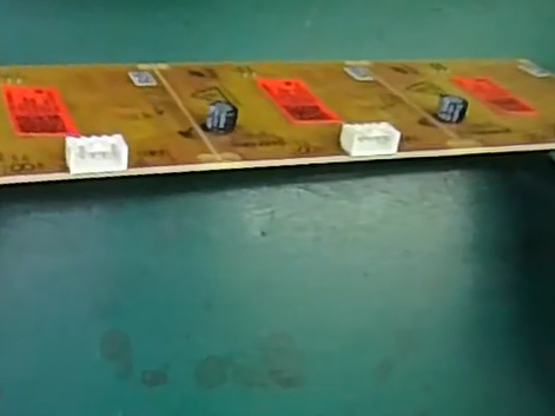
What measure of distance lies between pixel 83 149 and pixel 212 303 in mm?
113

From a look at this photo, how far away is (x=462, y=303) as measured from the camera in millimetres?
294

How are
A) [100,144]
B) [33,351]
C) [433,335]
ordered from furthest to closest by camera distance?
[433,335], [33,351], [100,144]

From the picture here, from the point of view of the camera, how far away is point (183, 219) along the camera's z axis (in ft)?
0.88

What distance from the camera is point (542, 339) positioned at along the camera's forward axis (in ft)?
0.97

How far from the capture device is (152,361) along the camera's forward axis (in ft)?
0.88

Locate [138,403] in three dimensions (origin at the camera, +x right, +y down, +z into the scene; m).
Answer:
(-0.047, 0.066, 0.266)

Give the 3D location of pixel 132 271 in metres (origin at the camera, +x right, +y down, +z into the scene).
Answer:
(-0.050, 0.022, 0.268)

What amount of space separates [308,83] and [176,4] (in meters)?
0.07

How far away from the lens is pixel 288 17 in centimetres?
28.1

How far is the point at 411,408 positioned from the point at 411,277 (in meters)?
0.05

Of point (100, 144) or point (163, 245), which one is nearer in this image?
point (100, 144)

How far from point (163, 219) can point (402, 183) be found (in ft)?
0.29

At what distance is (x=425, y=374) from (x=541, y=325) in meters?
0.05

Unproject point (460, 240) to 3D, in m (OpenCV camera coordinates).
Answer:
(0.065, 0.012, 0.292)

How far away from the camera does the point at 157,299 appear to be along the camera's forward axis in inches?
10.57

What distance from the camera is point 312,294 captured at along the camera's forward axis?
28.1 centimetres

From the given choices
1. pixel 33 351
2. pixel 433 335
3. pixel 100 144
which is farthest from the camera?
pixel 433 335

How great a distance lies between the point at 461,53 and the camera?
0.948 ft

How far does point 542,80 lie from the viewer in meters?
0.28

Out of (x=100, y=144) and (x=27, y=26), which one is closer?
(x=100, y=144)

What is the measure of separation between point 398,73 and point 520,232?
7.9 cm

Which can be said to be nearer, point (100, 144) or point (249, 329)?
point (100, 144)
